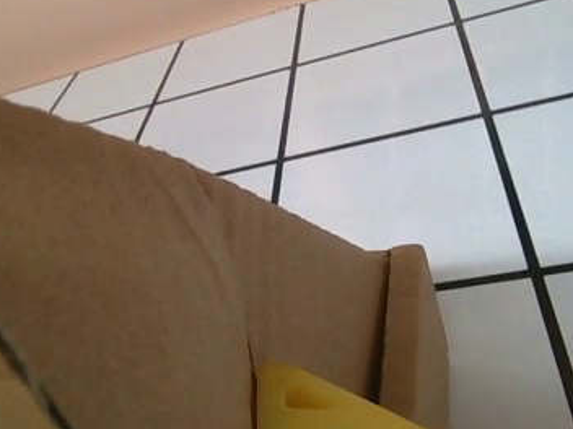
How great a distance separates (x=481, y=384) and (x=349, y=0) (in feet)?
1.058

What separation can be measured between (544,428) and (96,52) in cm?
48.5

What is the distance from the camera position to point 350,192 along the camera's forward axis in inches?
11.30

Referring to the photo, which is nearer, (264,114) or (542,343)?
(542,343)

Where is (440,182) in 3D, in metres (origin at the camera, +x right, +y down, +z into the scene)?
(0.064, -0.014, 0.274)

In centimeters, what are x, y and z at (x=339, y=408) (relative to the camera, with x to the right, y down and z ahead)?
(0.6, 2.4, 8.1)

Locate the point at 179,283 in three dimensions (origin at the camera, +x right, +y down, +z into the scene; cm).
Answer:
(-1.1, 0.7, 6.8)

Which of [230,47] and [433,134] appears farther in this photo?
[230,47]

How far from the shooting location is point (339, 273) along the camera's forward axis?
14.7 centimetres

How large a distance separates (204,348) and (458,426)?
0.471ft

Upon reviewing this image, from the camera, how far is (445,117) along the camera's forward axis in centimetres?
30.7

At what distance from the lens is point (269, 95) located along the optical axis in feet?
1.253

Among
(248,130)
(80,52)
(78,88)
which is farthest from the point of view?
(80,52)

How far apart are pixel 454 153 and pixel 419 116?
0.038 m

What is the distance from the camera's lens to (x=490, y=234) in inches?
9.56

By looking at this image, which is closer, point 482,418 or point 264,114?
point 482,418

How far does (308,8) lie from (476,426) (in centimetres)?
34.6

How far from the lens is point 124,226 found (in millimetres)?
62

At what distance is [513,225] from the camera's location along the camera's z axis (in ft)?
0.796

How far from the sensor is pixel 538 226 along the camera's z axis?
238 mm

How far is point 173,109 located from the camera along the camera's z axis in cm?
41.2

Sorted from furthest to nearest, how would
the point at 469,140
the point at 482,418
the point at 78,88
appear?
the point at 78,88, the point at 469,140, the point at 482,418

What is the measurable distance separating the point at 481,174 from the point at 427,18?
0.157m
